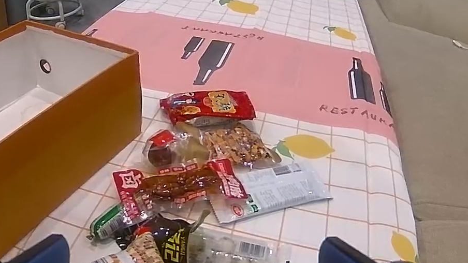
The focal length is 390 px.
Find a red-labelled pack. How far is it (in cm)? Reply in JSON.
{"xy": [205, 107], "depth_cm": 49.5}
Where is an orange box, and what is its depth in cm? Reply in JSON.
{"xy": [44, 123], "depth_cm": 33.3}
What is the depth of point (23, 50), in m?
0.514
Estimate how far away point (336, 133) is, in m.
0.512
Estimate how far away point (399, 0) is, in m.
0.971
